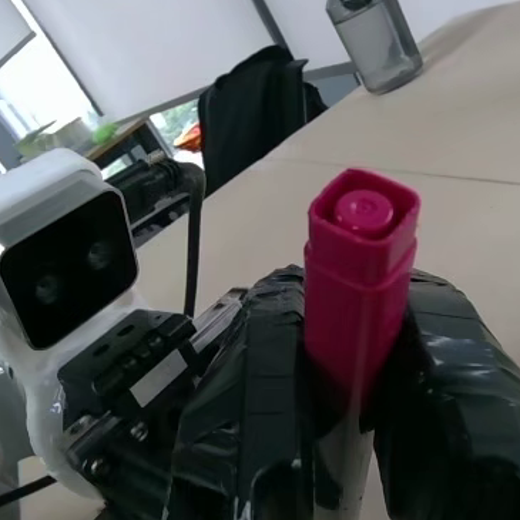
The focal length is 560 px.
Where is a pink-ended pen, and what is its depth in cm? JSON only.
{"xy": [358, 268], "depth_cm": 6.0}
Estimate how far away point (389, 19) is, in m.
0.66
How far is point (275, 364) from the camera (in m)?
0.07
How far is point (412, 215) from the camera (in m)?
0.06
